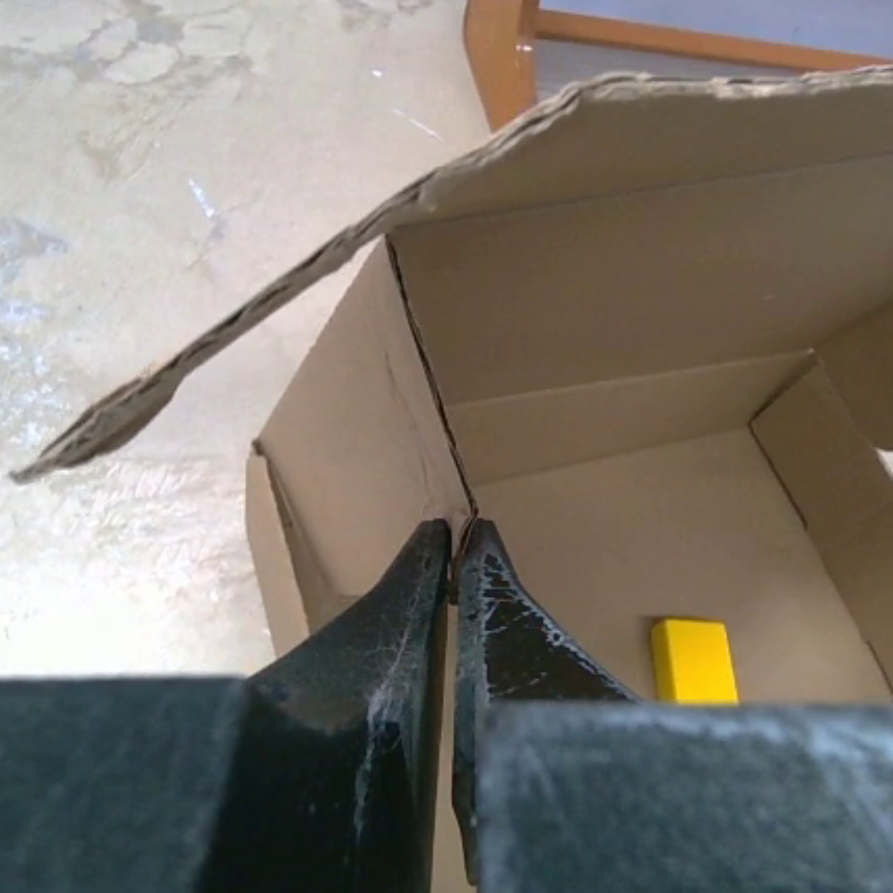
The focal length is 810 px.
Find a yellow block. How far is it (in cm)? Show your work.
Location: (694, 665)
Opposite edges: (653, 665), (732, 658)
Apparent span = √((732 − 653)² + (665 − 658)²) = 79 px
True span ≈ 3.2 cm
Distance from the camera = focal length × true span ÷ apparent span = 810 × 3.2 ÷ 79 = 32.8 cm
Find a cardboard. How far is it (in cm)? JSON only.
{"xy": [640, 336], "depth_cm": 25.5}
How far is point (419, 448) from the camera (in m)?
0.155
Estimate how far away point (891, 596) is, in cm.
35.8
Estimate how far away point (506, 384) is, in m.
0.257
